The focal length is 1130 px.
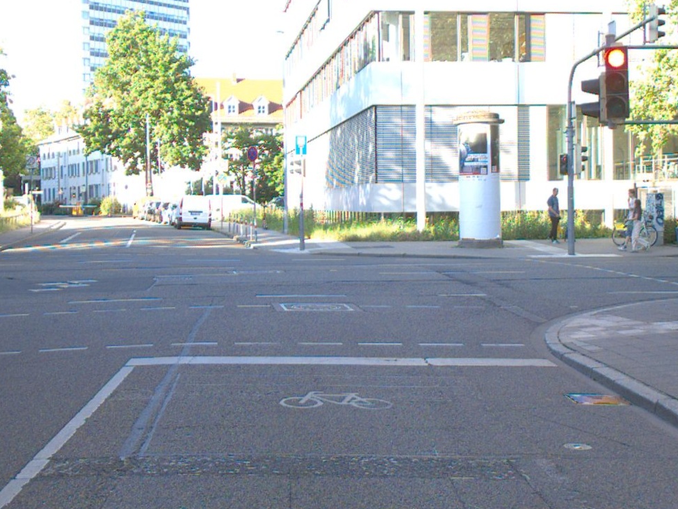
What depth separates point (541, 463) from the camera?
7064 mm

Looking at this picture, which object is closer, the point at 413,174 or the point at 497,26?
the point at 413,174

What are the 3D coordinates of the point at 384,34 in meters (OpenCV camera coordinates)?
(2.10, -9.60, 51.48)

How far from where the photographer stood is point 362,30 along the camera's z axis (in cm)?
5046

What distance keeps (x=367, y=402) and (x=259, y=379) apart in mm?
1386

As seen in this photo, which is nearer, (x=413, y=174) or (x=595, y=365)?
(x=595, y=365)

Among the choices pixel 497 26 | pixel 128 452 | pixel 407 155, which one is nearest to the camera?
pixel 128 452

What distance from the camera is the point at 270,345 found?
12447 mm

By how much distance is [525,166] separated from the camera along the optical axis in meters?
47.8

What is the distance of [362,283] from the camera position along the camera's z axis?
835 inches

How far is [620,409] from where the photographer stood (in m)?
8.96

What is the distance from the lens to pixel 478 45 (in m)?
47.4

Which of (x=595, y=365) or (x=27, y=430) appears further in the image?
(x=595, y=365)

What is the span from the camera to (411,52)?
47.1 meters

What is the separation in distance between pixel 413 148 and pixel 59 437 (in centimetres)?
4015

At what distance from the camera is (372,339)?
1295cm

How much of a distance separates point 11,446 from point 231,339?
5.55m

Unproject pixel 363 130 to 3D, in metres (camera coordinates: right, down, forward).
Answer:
(1.11, -5.33, 50.72)

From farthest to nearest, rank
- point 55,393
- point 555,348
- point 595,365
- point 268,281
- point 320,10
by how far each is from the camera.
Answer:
point 320,10 > point 268,281 > point 555,348 > point 595,365 > point 55,393

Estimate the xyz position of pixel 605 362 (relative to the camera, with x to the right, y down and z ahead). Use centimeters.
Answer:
(260, 100, 1104)

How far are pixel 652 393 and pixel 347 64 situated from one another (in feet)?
158

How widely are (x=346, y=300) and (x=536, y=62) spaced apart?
105 ft

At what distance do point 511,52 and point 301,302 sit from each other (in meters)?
35.9
